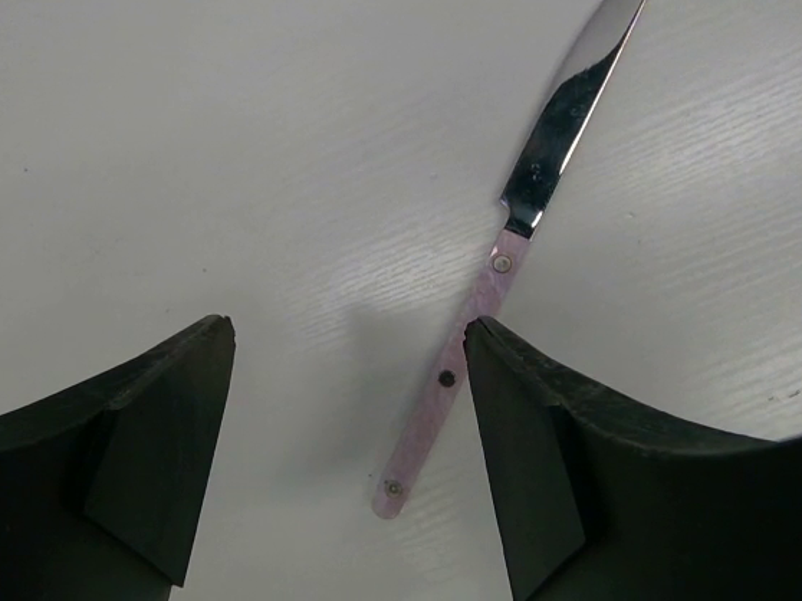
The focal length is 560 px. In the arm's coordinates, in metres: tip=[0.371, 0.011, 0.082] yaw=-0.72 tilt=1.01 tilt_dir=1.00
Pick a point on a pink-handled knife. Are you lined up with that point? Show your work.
Pink-handled knife: at (579, 84)
Going straight down, the gripper lands at: (395, 323)
Offset right in the picture ≈ 0.071 m
Offset up in the picture ≈ 0.086 m
Picture right, in the arm's axes = (cos(yaw), sin(yaw)) = (cos(-0.72), sin(-0.72)) = (0.752, -0.659)
Picture up, in the arm's axes = (-sin(yaw), cos(yaw)) = (0.659, 0.752)
Move = offset right × picture right + offset up × picture up = 0.071 × (0.752, -0.659) + 0.086 × (0.659, 0.752) = (0.110, 0.018) m
New position = tip + move = (0.371, 0.011) + (0.110, 0.018) = (0.481, 0.029) m
Distance to move = √(0.110² + 0.018²) = 0.111 m
Lined up (within 0.02 m)? 0.111 ≥ 0.02, so no
